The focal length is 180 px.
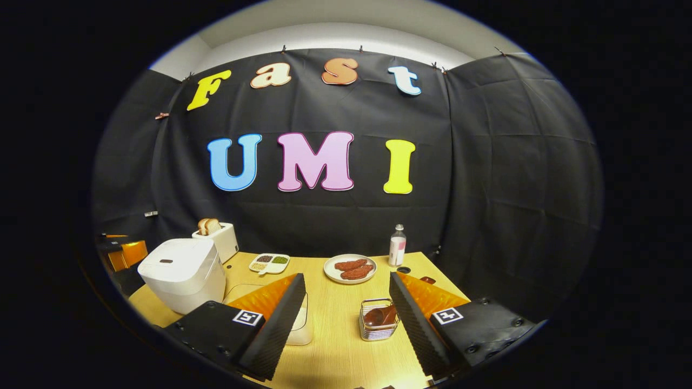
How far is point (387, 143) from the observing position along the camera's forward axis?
2.675ft

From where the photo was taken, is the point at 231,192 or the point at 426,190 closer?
the point at 231,192

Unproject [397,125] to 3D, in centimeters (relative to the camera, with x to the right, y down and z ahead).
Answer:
(26.7, -44.3, 80.8)

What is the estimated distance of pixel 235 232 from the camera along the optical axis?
2.518ft

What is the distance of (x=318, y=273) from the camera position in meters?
0.60

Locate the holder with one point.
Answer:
(379,330)

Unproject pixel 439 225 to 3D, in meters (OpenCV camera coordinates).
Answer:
(0.552, 0.173, 0.913)

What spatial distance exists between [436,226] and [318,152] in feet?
2.63

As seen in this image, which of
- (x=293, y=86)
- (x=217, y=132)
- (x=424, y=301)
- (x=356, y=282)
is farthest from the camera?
(x=293, y=86)

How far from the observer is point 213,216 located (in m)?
0.70

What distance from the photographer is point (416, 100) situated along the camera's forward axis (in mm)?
798

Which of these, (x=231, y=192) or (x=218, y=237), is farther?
(x=231, y=192)

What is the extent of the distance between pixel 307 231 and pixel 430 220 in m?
0.68

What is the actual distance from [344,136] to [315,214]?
1.477 feet

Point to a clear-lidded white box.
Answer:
[300,324]

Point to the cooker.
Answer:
[183,275]

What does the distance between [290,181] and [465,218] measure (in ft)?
3.09

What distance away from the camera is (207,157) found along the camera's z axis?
0.63 metres

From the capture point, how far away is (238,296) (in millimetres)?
389

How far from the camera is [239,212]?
753mm
